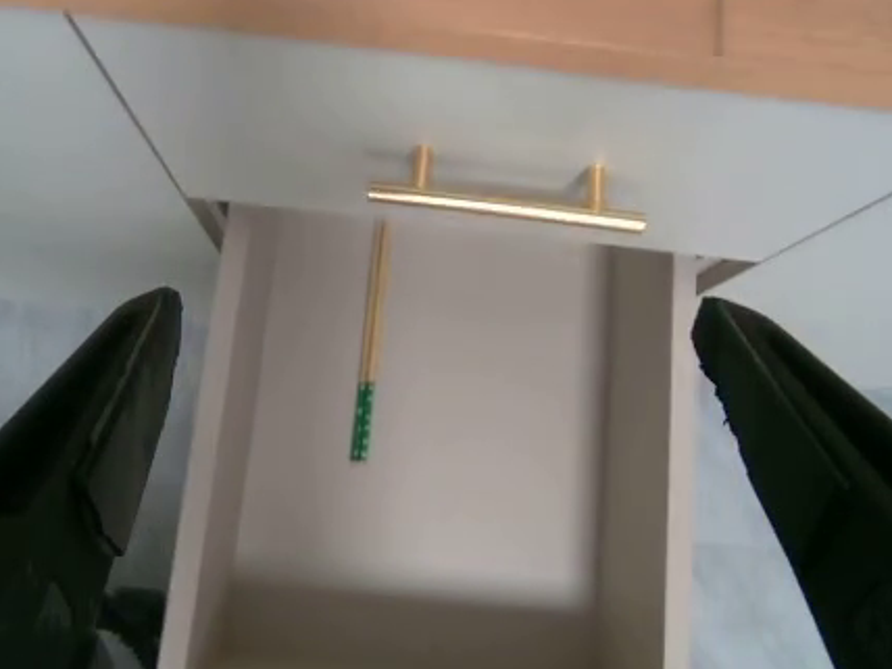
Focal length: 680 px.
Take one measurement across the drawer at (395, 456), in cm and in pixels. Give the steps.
Actual size ≈ 36.0 cm
Opposite edges: (192, 445), (689, 472)
Size in pixels = √((689 - 192)² + (472 - 445)²) = 498 px
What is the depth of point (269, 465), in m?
0.583
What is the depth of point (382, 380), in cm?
59.5
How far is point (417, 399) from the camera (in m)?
0.593
